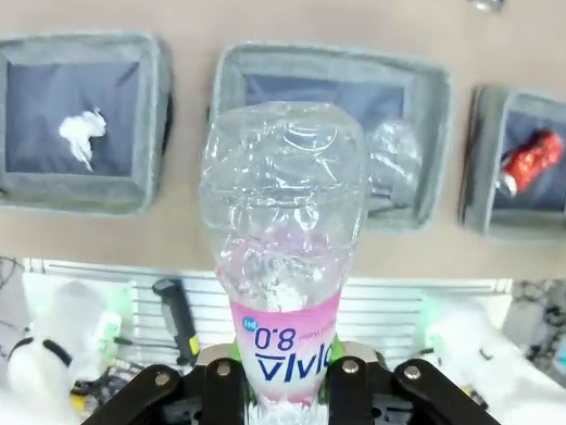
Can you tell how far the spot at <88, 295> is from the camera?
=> 26.9 in
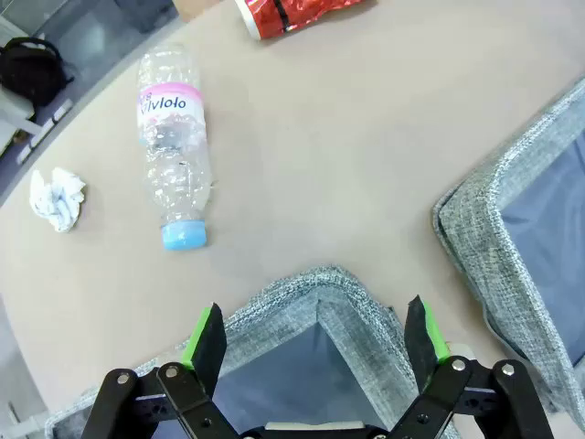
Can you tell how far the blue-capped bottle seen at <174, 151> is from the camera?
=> 8.8 in
